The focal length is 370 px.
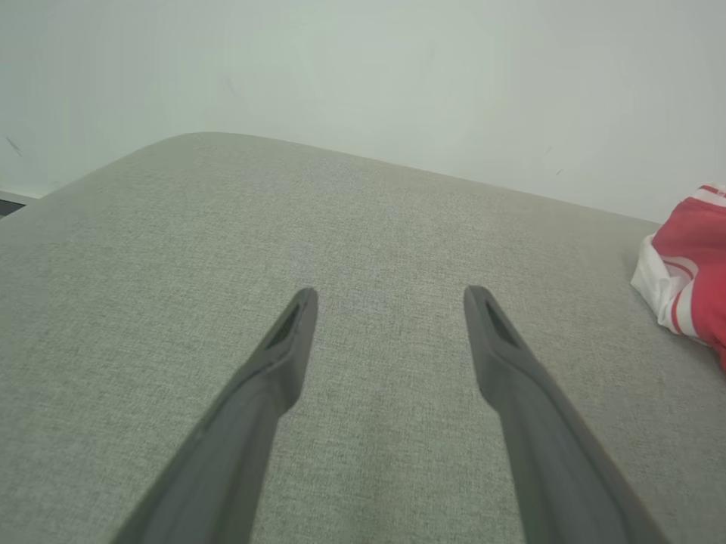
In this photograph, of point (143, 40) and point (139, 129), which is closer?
point (143, 40)

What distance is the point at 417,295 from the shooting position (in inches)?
10.05

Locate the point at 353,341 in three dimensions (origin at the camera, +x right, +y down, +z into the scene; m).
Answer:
(-0.005, 0.042, 0.220)

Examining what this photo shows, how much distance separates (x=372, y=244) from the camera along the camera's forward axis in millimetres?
295

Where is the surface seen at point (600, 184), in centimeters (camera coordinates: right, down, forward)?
(43.6, -16.1, 63.7)

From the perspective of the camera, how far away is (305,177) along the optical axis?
15.36 inches

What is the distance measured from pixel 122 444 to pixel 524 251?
1.028 ft

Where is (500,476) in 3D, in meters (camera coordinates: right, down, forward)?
(0.069, 0.103, 0.173)

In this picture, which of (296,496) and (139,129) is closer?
(296,496)

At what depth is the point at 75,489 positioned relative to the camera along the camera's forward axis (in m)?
0.16

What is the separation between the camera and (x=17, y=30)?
62.3 centimetres

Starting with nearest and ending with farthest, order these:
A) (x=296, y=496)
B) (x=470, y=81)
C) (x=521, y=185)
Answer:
(x=296, y=496), (x=470, y=81), (x=521, y=185)

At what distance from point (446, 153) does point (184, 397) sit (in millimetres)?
588

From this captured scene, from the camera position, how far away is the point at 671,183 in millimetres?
618

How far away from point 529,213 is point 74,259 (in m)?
0.41

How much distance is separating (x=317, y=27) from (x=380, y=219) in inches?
16.66

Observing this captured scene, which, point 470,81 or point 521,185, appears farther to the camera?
point 521,185

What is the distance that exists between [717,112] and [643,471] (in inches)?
26.88

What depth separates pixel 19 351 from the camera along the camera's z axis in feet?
0.64

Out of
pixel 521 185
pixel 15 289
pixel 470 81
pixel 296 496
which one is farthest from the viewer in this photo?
pixel 521 185

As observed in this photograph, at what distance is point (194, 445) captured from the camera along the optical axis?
0.06 meters

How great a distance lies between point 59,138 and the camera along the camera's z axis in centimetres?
71.8

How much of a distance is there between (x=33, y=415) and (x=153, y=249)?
0.409 ft
